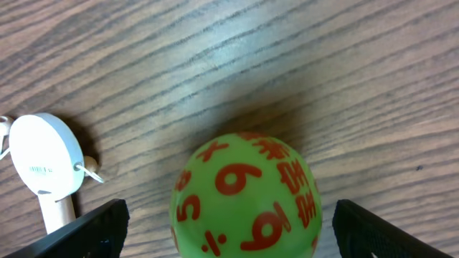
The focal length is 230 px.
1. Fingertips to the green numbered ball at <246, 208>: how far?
Something like 2.4 cm.
